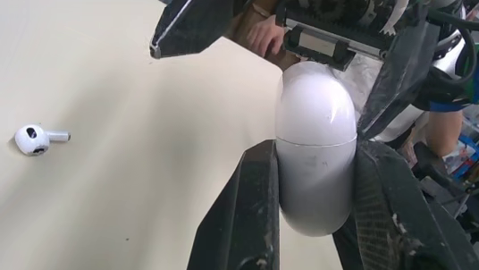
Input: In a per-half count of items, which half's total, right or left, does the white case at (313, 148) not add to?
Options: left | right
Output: left
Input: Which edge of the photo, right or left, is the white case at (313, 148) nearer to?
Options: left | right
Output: right
